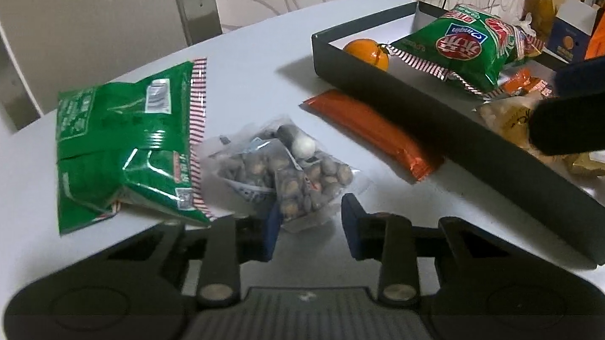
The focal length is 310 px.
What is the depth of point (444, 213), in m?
0.175
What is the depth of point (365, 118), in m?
0.229
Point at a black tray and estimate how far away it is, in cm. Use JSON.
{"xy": [433, 111], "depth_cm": 19.9}
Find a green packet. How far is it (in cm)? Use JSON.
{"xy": [127, 139], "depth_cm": 15.9}
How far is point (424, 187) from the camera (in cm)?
19.2
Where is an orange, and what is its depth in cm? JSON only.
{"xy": [363, 49], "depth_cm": 25.3}
